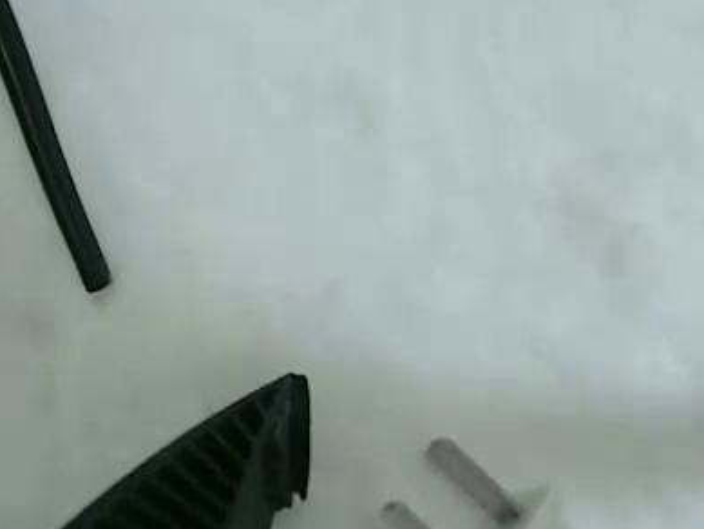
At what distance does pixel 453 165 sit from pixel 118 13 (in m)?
0.053

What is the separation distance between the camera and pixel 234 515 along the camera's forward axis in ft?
0.318

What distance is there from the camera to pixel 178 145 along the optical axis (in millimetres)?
122

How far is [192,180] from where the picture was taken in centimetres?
12.3

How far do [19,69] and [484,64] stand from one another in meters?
0.065

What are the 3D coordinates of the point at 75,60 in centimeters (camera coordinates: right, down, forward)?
(-4.1, -3.0, 12.2)

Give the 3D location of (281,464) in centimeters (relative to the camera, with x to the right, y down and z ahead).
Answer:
(-1.0, 2.8, 11.3)

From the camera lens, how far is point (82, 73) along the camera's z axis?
12.2cm

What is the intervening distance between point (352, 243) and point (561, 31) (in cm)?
4.1

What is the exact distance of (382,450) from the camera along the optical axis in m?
0.127

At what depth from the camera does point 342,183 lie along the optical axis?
121 mm

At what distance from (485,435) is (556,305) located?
0.023 metres

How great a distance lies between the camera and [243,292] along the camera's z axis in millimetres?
125

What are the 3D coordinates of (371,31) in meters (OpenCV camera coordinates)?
(0.003, -0.033, 0.117)

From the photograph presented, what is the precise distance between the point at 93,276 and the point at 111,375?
0.057ft

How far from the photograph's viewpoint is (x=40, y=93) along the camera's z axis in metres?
0.119

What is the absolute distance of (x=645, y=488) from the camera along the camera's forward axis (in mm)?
124

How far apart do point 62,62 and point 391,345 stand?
6.4 centimetres
